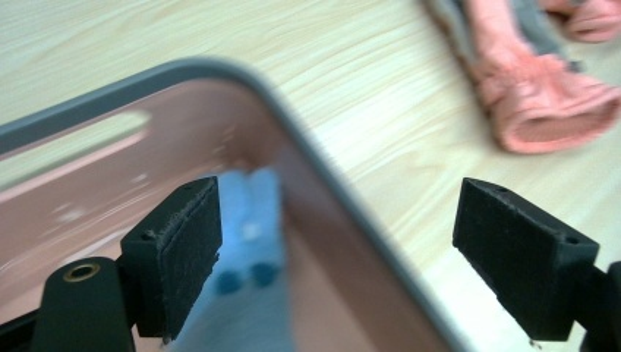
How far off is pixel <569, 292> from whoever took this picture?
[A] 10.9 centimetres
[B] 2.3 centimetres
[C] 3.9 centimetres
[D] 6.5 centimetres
D
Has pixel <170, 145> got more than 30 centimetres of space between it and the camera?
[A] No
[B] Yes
A
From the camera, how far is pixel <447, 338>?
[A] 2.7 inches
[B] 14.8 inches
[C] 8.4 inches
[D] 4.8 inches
D
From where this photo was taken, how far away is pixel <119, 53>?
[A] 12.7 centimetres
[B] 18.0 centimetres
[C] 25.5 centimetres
C
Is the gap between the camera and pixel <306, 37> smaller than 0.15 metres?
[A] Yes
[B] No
B
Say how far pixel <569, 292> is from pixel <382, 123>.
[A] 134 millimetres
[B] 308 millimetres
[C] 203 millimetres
C
